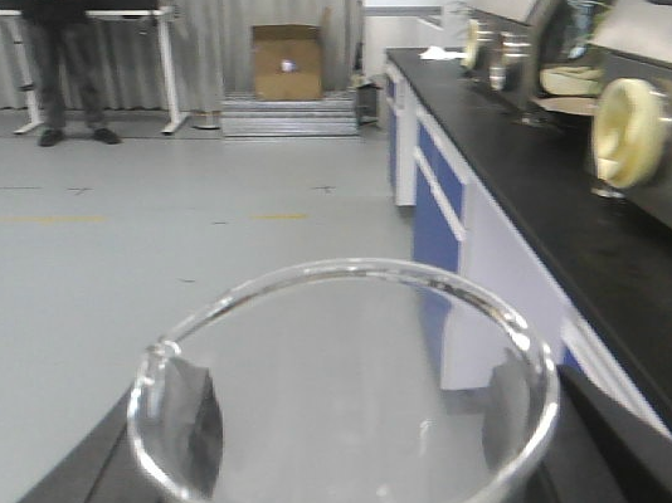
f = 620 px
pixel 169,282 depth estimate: 2.4 m
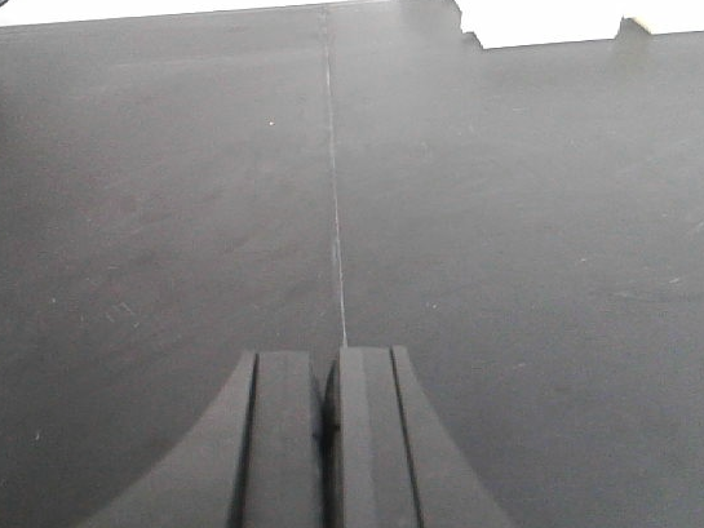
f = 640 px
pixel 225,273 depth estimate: 0.4 m
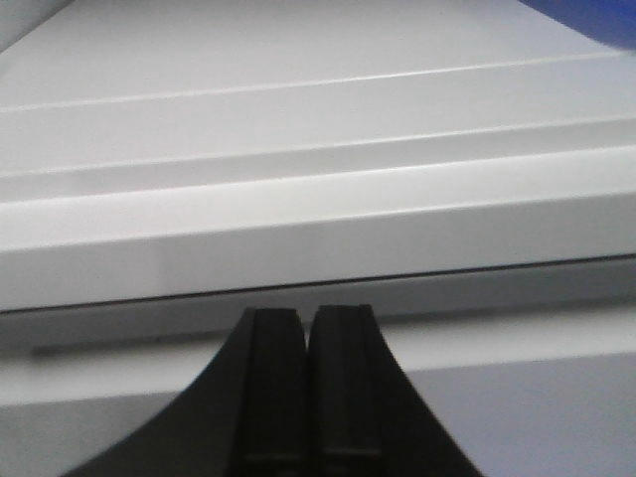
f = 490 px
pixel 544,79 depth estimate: 0.2 m
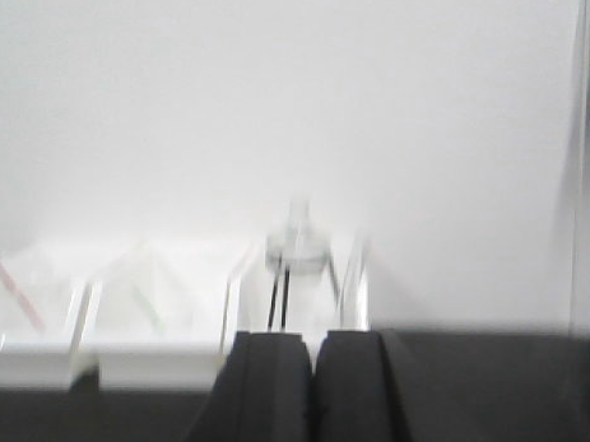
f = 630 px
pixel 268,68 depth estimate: 0.9 m
